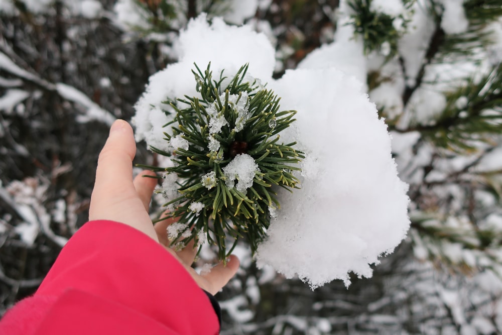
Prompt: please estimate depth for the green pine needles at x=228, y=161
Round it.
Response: The depth is 18 cm.

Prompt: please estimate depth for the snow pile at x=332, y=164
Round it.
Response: The depth is 19 cm.

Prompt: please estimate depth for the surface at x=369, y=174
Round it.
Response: The depth is 19 cm.

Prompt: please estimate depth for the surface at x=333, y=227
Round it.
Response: The depth is 20 cm.

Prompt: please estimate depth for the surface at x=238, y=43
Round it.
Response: The depth is 22 cm.

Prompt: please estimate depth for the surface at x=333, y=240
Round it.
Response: The depth is 19 cm.

